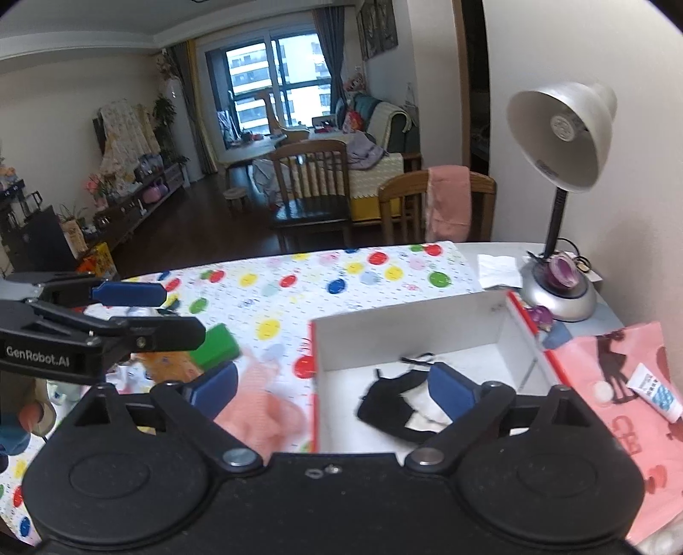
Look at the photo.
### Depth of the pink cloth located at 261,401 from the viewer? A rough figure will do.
329 millimeters

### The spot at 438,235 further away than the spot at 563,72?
yes

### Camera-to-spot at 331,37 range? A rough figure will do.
3576 millimeters

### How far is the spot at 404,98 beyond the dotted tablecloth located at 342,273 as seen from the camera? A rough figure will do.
1376 millimeters

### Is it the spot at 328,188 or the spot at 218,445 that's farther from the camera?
the spot at 328,188

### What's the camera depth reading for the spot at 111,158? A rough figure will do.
2753 millimeters

